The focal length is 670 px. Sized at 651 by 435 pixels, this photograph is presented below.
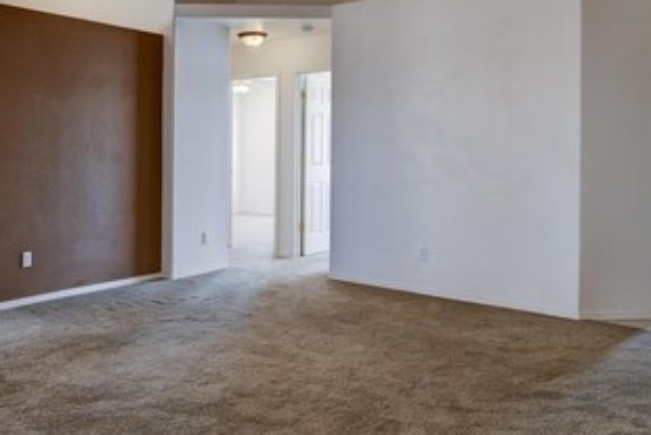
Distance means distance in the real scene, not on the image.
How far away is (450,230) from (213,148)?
2402mm

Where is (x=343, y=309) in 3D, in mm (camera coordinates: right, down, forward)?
(112, 703, 5444)

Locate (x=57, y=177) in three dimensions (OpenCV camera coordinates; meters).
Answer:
(-2.26, -0.33, 5.38)

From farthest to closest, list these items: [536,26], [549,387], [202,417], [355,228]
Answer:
[355,228], [536,26], [549,387], [202,417]

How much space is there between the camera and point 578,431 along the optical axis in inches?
133

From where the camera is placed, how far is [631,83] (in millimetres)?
5270

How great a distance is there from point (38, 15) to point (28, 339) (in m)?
2.56

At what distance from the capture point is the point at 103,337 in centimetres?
448

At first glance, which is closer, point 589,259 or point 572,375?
point 572,375

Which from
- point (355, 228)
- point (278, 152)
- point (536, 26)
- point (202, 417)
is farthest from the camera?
point (278, 152)

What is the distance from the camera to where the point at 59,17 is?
206 inches

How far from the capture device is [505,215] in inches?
220

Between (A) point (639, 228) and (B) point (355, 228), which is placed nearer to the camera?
(A) point (639, 228)

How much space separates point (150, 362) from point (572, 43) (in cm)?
382

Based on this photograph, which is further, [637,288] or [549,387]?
[637,288]

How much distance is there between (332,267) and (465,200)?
4.87ft

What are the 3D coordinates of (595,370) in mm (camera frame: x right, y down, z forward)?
(1522, 854, 4252)

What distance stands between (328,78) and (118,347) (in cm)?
459

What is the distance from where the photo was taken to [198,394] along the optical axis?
3.57m

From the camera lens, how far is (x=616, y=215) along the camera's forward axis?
212 inches

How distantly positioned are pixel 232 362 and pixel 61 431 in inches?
48.3

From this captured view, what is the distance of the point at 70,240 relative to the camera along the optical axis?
556 cm

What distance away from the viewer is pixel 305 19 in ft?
20.4
